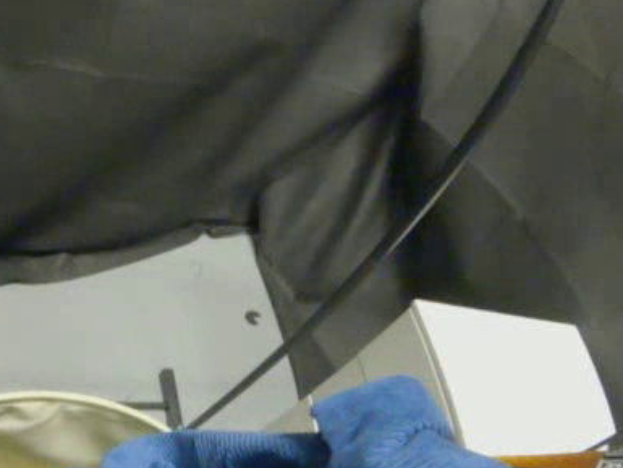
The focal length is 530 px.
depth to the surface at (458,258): 1.22 m
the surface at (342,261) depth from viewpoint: 1.29 m
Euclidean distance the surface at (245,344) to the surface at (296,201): 0.41 m
